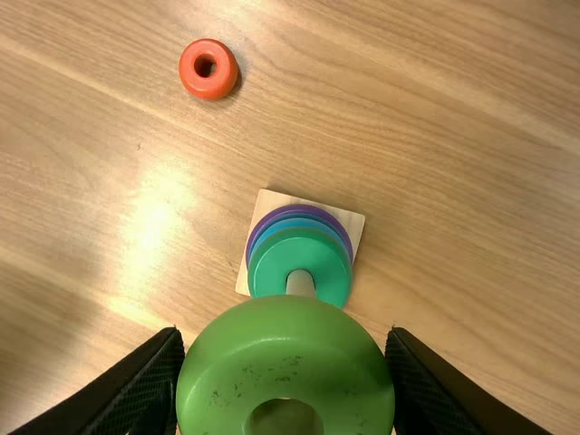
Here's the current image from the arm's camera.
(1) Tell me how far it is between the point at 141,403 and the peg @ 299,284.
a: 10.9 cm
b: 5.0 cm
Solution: a
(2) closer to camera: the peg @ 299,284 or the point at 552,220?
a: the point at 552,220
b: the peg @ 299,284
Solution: b
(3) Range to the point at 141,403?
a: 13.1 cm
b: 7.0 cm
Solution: b
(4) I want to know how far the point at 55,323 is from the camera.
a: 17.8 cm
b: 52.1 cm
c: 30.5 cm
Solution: c
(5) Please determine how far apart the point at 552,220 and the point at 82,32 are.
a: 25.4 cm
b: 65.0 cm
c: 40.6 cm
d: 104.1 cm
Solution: c
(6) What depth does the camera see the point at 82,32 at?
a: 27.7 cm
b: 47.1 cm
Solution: a
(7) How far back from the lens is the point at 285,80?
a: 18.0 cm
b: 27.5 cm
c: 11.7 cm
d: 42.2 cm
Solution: b
